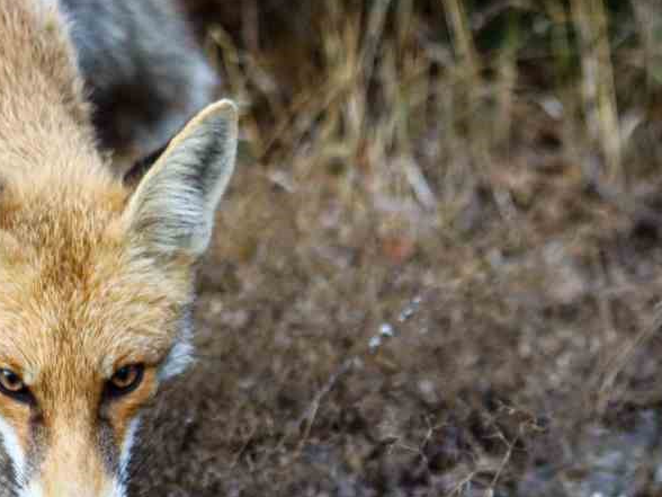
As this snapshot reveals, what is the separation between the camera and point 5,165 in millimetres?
3850

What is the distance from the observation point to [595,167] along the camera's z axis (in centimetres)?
719

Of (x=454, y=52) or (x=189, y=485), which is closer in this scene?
(x=189, y=485)

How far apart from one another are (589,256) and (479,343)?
1175 millimetres

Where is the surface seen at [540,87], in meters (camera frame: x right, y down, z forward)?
(1.02, -0.79, 8.38)

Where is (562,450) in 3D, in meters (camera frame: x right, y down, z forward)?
(0.68, 0.60, 4.99)

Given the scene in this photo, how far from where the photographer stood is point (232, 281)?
541 cm

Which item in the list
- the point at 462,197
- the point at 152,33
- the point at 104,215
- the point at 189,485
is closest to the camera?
the point at 104,215

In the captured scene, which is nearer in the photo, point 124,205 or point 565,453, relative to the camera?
point 124,205

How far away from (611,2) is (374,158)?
2340 millimetres

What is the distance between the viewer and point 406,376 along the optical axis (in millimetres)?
4955

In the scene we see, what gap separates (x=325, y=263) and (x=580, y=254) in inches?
47.0

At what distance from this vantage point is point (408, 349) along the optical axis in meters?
4.98

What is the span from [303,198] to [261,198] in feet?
0.97

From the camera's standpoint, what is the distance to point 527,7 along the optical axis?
7233 millimetres

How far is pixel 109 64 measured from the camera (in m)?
5.21

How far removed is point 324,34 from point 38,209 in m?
4.01

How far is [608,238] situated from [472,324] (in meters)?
1.40

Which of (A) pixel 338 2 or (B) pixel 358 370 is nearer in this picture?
(B) pixel 358 370

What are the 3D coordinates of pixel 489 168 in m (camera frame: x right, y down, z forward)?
(0.64, -0.32, 6.88)

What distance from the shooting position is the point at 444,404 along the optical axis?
4.96 m

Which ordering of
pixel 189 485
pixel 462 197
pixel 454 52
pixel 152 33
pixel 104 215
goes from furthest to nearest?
pixel 454 52 → pixel 462 197 → pixel 152 33 → pixel 189 485 → pixel 104 215

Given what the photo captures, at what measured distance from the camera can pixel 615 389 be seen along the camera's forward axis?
17.2 feet
